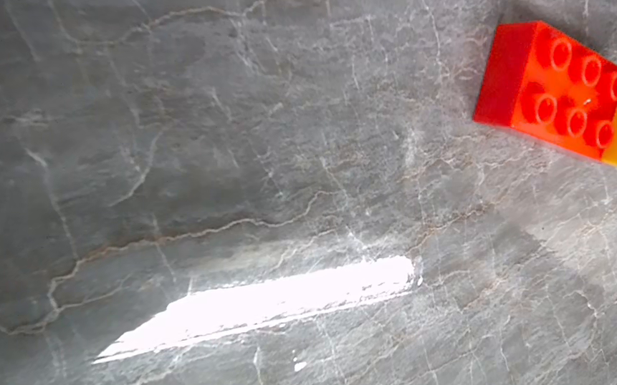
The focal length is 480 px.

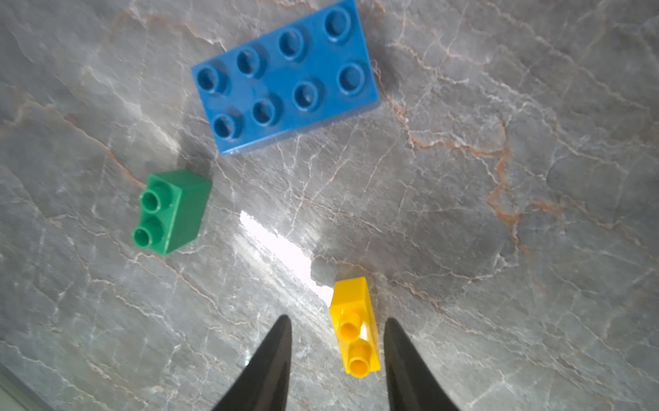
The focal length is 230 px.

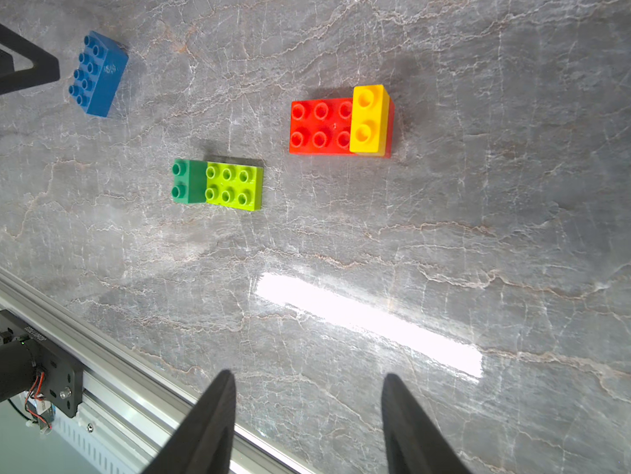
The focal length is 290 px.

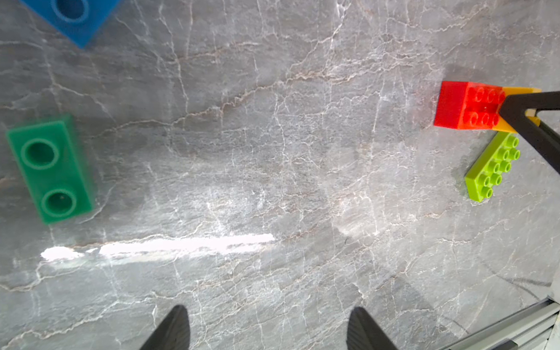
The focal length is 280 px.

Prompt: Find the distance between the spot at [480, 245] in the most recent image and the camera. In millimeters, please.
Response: 334

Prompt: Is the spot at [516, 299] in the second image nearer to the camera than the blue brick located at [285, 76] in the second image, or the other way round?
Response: blue brick located at [285, 76] in the second image

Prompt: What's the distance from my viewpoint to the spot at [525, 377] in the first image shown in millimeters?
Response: 197

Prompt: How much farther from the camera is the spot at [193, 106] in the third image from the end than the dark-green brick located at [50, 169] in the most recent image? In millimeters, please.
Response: 24

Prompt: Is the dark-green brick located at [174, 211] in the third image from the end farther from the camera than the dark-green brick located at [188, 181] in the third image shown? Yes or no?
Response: no

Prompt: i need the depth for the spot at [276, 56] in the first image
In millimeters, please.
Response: 129

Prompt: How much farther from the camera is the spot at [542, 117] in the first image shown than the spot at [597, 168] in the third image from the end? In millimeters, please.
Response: 50

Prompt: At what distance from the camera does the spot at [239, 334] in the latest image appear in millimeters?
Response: 178

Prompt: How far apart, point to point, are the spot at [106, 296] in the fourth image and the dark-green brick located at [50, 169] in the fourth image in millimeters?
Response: 68

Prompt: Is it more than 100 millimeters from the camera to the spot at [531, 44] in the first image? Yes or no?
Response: yes

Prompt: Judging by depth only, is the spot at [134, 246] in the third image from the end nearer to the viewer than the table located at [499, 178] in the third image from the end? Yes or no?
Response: no

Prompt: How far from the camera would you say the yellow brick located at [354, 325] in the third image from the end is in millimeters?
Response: 95

